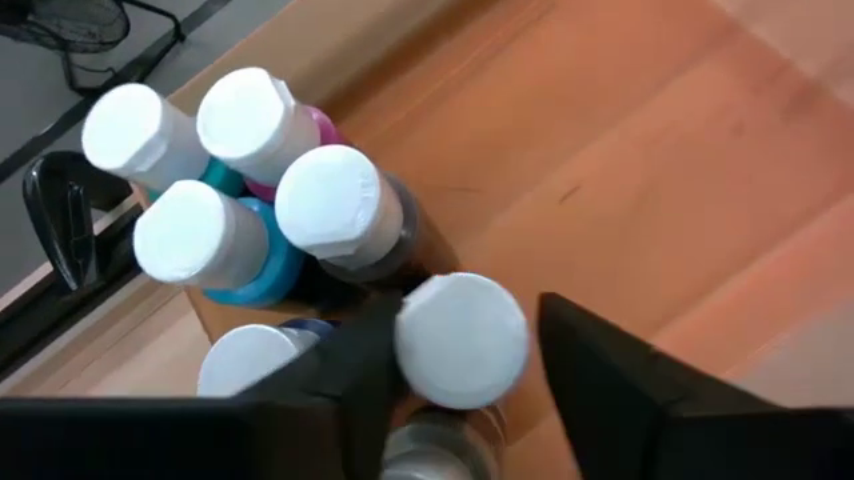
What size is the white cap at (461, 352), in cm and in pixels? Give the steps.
Physical span ≈ 2.7 cm
Edge pixels: (461, 274), (461, 408)
Span in the image = 408 − 274 = 134 px
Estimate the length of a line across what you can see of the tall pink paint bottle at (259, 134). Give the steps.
Physical span ≈ 2.5 cm
Edge pixels: (229, 167), (294, 98)
Span in the image = √((294 − 229)² + (167 − 98)²) = 95 px
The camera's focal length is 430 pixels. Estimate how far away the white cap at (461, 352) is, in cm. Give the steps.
Distance from the camera = focal length × physical span ÷ span in the image = 430 × 2.7 ÷ 134 = 8.7 cm
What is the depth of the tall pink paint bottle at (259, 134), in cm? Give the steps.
Distance from the camera = focal length × physical span ÷ span in the image = 430 × 2.5 ÷ 95 = 11.3 cm
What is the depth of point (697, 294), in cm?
17.0
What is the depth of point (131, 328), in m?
0.22
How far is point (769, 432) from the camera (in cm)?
4.2
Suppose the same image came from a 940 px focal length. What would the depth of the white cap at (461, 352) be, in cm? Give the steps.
Distance from the camera = focal length × physical span ÷ span in the image = 940 × 2.7 ÷ 134 = 18.9 cm
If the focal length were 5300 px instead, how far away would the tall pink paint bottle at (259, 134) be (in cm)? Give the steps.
Distance from the camera = focal length × physical span ÷ span in the image = 5300 × 2.5 ÷ 95 = 139.5 cm
